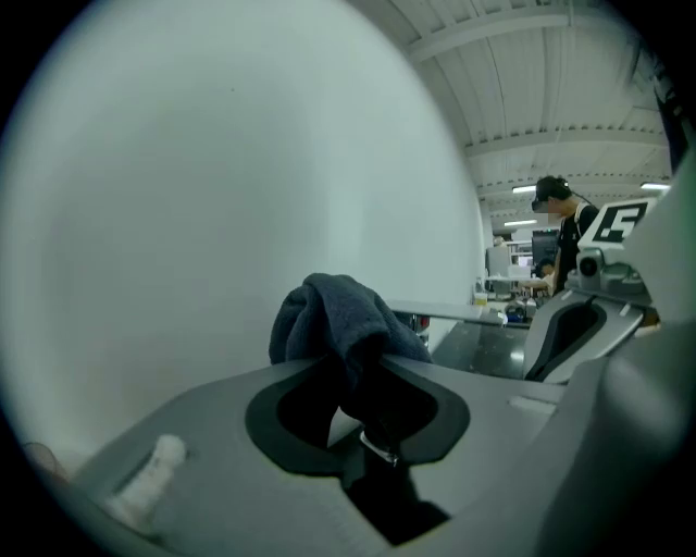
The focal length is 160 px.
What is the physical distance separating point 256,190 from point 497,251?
4125mm

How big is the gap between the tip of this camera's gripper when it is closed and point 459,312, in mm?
79

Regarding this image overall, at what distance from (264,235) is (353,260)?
10.1 cm

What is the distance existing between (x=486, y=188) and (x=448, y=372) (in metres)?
4.10

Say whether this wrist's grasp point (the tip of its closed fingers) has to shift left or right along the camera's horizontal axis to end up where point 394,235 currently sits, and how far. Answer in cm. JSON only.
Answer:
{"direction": "right", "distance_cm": 6.4}

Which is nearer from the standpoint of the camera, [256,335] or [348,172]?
[256,335]

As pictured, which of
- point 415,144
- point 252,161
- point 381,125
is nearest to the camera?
point 252,161

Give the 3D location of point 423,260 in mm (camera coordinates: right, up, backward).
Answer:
(159, 34, -332)

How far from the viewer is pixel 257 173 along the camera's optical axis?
4.27 inches

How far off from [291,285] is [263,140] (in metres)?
0.13

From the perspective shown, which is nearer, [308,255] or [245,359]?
[245,359]

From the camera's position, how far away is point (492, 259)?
109.23 inches

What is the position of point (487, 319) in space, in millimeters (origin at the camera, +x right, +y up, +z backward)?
(91, -28, -88)

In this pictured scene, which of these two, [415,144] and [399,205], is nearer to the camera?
[399,205]

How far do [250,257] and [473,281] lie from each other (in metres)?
1.23

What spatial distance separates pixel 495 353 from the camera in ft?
0.91

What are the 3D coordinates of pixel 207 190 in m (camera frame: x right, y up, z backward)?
(-0.097, 0.058, -0.083)

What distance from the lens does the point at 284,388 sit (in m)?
0.06

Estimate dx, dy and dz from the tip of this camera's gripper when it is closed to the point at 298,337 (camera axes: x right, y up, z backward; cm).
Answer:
(-3.9, 1.6, 1.6)

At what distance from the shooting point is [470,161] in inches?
73.87

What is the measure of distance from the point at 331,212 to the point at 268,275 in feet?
0.30

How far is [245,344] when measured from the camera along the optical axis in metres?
0.10

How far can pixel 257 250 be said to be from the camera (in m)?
0.11

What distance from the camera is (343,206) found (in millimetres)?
178

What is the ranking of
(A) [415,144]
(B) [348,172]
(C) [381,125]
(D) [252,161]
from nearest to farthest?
(D) [252,161] < (B) [348,172] < (C) [381,125] < (A) [415,144]

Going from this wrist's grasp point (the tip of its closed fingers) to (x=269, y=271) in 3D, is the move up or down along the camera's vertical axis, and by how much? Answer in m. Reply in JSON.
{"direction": "up", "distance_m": 0.057}

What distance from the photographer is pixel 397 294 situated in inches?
10.02
